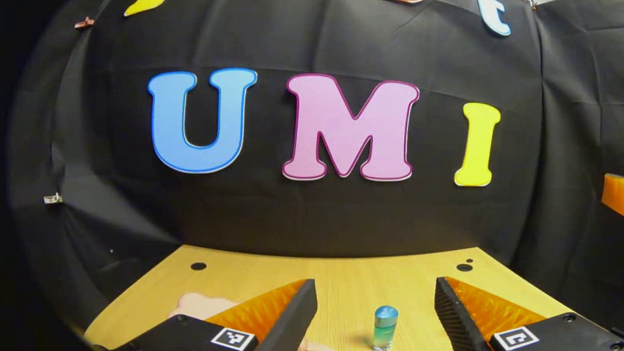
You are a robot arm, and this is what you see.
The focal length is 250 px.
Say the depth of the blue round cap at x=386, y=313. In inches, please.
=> 13.6 in
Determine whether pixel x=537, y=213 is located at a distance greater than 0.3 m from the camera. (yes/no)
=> Yes
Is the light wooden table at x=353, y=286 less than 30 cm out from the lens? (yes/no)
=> No
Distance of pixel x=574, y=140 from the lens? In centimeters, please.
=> 53.6 cm
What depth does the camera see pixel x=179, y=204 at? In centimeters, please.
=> 75.4 cm
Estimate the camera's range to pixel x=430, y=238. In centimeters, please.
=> 76.7 cm
